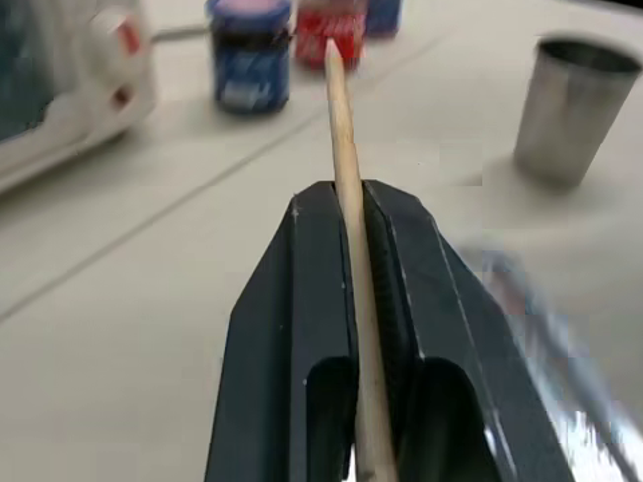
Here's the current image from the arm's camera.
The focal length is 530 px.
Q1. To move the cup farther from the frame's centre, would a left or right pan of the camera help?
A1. Left

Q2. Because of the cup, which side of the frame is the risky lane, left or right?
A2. Right

